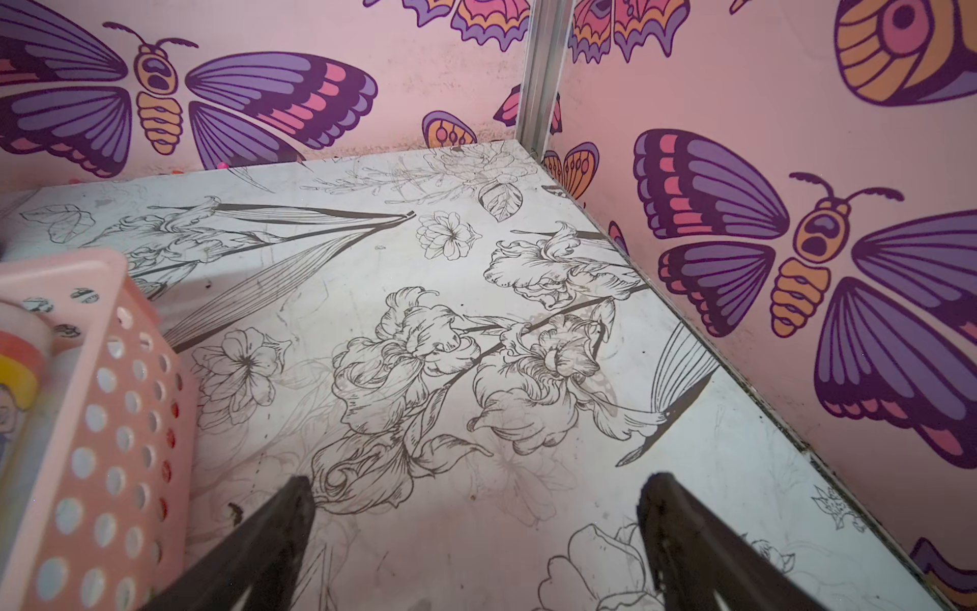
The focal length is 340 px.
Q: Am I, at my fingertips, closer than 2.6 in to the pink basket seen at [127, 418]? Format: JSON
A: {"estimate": false}
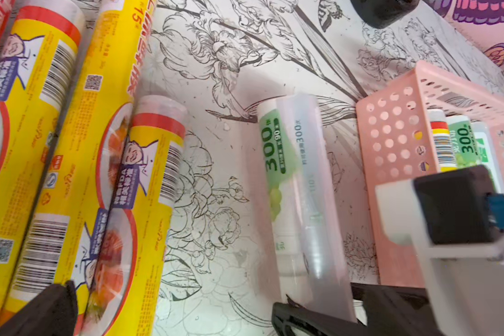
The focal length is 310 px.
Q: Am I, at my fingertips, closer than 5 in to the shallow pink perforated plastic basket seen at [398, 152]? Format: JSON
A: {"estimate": false}
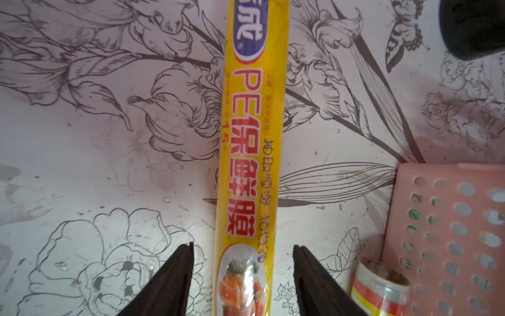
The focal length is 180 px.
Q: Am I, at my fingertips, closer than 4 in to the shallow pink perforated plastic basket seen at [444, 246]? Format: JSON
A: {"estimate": false}
